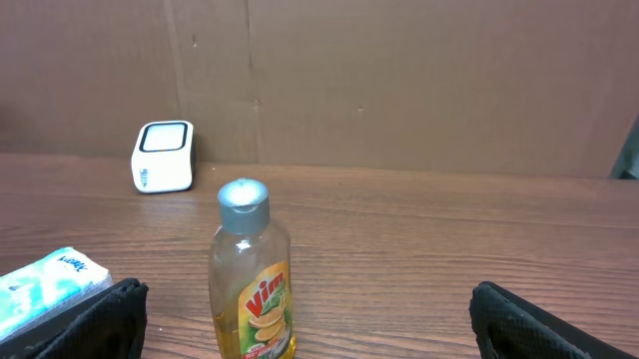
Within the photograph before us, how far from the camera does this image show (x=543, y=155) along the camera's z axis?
1.893 ft

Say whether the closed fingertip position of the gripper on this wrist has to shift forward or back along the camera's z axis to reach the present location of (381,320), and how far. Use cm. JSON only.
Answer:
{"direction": "forward", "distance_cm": 21.0}

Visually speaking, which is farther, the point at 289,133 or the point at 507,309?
the point at 289,133

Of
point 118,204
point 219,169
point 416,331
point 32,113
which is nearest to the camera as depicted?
point 416,331

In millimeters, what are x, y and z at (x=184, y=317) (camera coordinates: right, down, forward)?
(-127, 134, 308)

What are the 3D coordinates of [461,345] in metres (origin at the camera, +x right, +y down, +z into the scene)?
(0.127, 0.147, 0.282)

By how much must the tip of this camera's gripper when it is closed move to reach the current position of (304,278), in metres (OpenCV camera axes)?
(-0.014, 0.076, 0.261)

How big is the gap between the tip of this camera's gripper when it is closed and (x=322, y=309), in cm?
24.2

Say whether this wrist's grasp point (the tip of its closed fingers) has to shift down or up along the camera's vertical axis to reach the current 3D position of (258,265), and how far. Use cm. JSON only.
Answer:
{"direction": "down", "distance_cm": 2.1}

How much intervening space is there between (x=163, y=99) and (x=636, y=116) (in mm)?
827

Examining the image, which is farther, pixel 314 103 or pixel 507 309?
pixel 314 103

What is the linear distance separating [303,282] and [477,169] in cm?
42.4

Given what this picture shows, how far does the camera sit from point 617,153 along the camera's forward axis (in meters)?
0.561

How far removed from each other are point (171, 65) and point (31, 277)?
0.477 metres

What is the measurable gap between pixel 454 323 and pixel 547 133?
43.2cm

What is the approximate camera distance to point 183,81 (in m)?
0.595

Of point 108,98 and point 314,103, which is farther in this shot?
point 108,98

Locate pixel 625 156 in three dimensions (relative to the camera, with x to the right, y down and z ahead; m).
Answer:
(0.541, -0.038, 0.562)

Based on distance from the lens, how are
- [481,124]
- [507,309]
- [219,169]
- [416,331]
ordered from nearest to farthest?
[507,309]
[416,331]
[481,124]
[219,169]

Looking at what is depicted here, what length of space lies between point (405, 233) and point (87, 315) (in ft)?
1.325

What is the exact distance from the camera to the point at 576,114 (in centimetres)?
54.0

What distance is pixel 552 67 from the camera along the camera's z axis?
512mm

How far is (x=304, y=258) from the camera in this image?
1.264ft

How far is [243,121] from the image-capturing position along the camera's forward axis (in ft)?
2.018

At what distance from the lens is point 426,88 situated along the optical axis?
54.9 centimetres

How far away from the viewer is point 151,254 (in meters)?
0.389

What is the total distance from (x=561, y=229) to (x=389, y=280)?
0.907 feet
